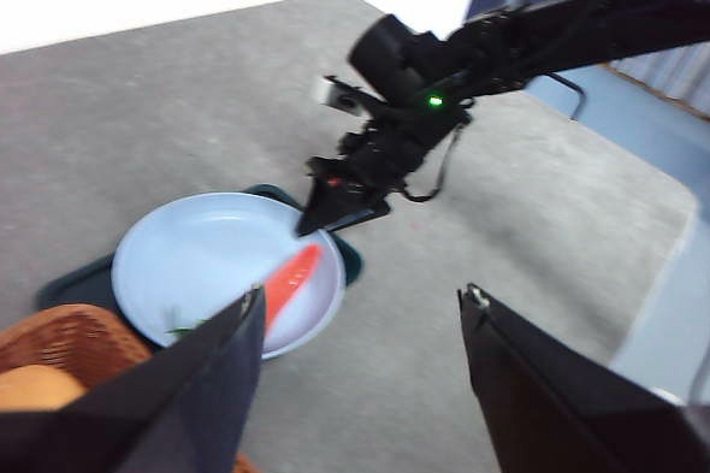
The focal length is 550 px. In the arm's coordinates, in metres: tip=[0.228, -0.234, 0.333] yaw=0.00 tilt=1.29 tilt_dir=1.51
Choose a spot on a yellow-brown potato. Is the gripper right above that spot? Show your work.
Yellow-brown potato: at (25, 389)
Where the gripper would land: below the image
Error right in the image ≈ -0.163 m
Error up in the image ≈ 0.110 m
Image right, in the arm's axes = (cos(yaw), sin(yaw)) = (cos(0.00), sin(0.00)) = (1.000, 0.000)
Image up, in the arm's axes = (-sin(yaw), cos(yaw)) = (0.000, 1.000)
Move = error right * image right + error up * image up = -0.163 * (1.000, 0.000) + 0.110 * (0.000, 1.000) = (-0.163, 0.110) m
Goal = tip + move = (0.228, -0.234) + (-0.163, 0.110) = (0.065, -0.124) m
Length of the move = sqrt((-0.163)^2 + 0.110^2) = 0.197 m
Lined up (within 0.02 m)? 0.197 >= 0.02, so no
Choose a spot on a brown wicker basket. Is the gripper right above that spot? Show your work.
Brown wicker basket: at (55, 338)
Where the gripper would land: below the image
Error right in the image ≈ -0.171 m
Error up in the image ≈ 0.165 m
Image right, in the arm's axes = (cos(yaw), sin(yaw)) = (cos(0.00), sin(0.00)) = (1.000, 0.000)
Image up, in the arm's axes = (-sin(yaw), cos(yaw)) = (0.000, 1.000)
Move = error right * image right + error up * image up = -0.171 * (1.000, 0.000) + 0.165 * (0.000, 1.000) = (-0.171, 0.165) m
Goal = tip + move = (0.228, -0.234) + (-0.171, 0.165) = (0.057, -0.069) m
Length of the move = sqrt((-0.171)^2 + 0.165^2) = 0.238 m
Lined up (within 0.02 m)? 0.238 >= 0.02, so no
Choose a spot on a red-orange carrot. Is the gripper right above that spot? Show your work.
Red-orange carrot: at (290, 276)
Where the gripper would land: below the image
Error right in the image ≈ -0.009 m
Error up in the image ≈ 0.295 m
Image right, in the arm's axes = (cos(yaw), sin(yaw)) = (cos(0.00), sin(0.00)) = (1.000, 0.000)
Image up, in the arm's axes = (-sin(yaw), cos(yaw)) = (0.000, 1.000)
Move = error right * image right + error up * image up = -0.009 * (1.000, 0.000) + 0.295 * (0.000, 1.000) = (-0.009, 0.295) m
Goal = tip + move = (0.228, -0.234) + (-0.009, 0.295) = (0.219, 0.061) m
Length of the move = sqrt((-0.009)^2 + 0.295^2) = 0.295 m
Lined up (within 0.02 m)? 0.295 >= 0.02, so no
